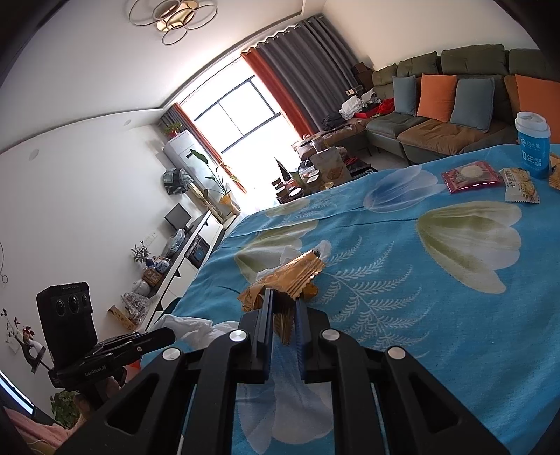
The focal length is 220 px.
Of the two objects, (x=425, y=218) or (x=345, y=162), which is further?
(x=345, y=162)

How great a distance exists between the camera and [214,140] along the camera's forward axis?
3.618 metres

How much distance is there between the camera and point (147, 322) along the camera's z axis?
1.437 m

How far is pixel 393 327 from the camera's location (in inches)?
5.58

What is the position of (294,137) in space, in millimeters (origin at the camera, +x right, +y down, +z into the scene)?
(229, -1903, 3583)

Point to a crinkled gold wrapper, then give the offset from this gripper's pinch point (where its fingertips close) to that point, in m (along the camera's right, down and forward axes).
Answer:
(287, 277), offset (0.002, -0.016, -0.001)

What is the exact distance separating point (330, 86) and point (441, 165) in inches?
137.99

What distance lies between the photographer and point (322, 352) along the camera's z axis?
0.236 ft

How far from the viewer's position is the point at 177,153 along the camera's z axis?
3.002 meters

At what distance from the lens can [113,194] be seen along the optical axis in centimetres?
193.3

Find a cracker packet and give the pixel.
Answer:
(522, 186)

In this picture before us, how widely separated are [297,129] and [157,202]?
2.458 m

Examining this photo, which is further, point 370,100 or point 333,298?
point 370,100

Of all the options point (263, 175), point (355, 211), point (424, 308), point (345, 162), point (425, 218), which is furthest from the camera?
point (263, 175)

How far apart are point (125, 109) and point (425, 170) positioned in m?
3.318

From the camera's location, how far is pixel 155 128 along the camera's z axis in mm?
3142

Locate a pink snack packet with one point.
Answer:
(471, 175)

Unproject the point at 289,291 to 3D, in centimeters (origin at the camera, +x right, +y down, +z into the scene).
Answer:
(0.5, 2.8, 11.9)

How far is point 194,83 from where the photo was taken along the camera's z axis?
8.669 feet

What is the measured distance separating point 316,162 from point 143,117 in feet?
10.561
